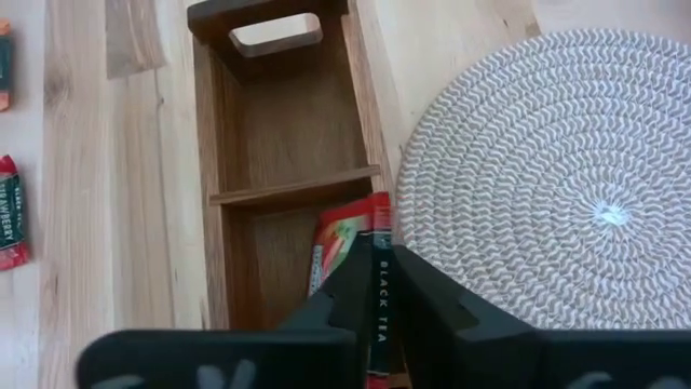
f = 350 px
Query: If columns are counted from the image's left edge, is the round white woven disc near (x=545, y=177)'s column number minus the red tea packet near (x=13, y=243)'s negative or positive?
Result: Positive.
Query: Suppose the robot spins its wrist half a turn around the camera's viewing axis. Would the round white woven disc near (x=545, y=177) then appear left or right of the red tea packet near (x=13, y=243)?
Result: Left.
Query: A scanner reads this picture one horizontal line at a time, beginning with the bottom line. Which of the round white woven disc near (x=545, y=177) or the red tea packet near (x=13, y=243) does it reach first?
Result: The red tea packet.
